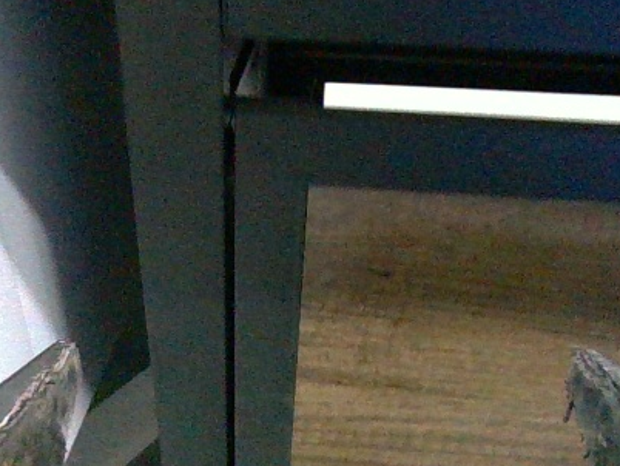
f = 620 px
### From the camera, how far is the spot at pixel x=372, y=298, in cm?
The camera is separated from the spot at pixel x=372, y=298 by 26.0 cm.

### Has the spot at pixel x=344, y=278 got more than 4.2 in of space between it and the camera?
Yes

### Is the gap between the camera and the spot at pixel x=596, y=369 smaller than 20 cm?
Yes

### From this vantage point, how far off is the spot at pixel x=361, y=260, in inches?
Seen from the camera, the spot at pixel x=361, y=260 lies at a depth of 9.7 in.

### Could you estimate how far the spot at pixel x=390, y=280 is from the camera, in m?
From where the picture was taken, the spot at pixel x=390, y=280 is about 0.253 m away.

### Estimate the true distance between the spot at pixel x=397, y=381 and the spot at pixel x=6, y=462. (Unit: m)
The distance of the spot at pixel x=397, y=381 from the spot at pixel x=6, y=462 is about 0.231 m.

